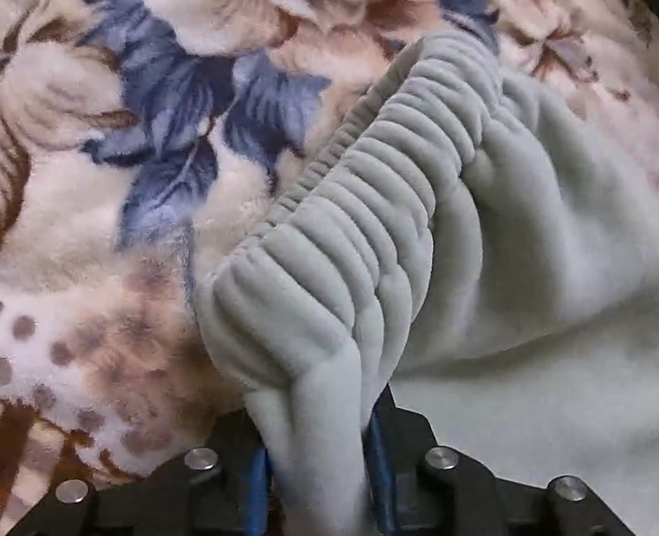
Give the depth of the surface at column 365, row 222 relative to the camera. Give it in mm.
I'd estimate 96 mm.

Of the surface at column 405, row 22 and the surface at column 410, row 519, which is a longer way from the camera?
Farther: the surface at column 405, row 22

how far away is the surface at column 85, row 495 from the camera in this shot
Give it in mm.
Maybe 67 mm.

